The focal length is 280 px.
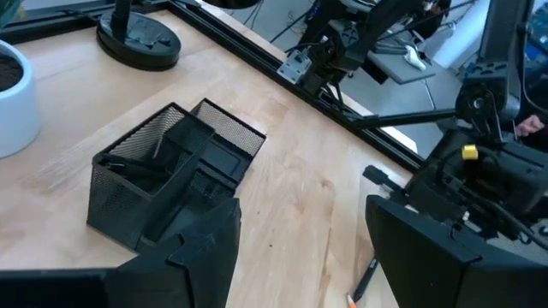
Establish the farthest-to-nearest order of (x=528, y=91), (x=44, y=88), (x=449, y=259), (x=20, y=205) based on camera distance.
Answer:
(x=528, y=91) > (x=44, y=88) > (x=20, y=205) > (x=449, y=259)

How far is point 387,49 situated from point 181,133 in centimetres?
105.9

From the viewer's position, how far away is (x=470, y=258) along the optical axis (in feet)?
0.194

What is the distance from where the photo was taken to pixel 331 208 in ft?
1.468

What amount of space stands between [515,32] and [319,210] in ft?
1.120

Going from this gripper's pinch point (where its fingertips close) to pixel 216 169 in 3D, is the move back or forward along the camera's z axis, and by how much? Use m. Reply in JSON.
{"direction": "forward", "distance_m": 0.211}

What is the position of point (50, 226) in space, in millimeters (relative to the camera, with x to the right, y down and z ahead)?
(-203, 62, 247)

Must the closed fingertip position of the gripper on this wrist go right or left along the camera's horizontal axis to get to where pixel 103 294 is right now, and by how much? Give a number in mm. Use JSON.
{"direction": "left", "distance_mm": 33}

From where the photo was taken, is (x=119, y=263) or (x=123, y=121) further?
(x=123, y=121)

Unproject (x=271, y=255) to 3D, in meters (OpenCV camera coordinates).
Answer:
(-0.005, 0.120, 0.337)

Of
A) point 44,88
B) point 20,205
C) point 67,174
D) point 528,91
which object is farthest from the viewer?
point 528,91

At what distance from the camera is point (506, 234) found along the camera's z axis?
688 millimetres

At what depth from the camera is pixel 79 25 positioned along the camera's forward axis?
1.407ft

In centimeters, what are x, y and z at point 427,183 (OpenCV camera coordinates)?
(19.8, 3.5, 35.9)

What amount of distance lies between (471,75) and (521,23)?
3.04 inches

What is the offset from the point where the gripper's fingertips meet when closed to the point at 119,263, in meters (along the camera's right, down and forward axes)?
(-0.155, 0.080, 0.145)

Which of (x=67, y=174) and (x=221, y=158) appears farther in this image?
(x=221, y=158)

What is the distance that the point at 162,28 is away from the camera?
1.615ft

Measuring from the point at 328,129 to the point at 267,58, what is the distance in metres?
0.225

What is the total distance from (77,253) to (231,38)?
538mm

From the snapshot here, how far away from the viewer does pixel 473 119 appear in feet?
1.170

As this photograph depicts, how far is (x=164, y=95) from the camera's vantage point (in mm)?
432

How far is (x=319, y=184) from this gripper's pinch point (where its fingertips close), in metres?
0.369

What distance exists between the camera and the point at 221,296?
0.082 meters

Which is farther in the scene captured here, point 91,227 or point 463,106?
point 463,106

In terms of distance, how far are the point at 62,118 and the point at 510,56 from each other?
1.801ft

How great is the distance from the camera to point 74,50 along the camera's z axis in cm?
39.9
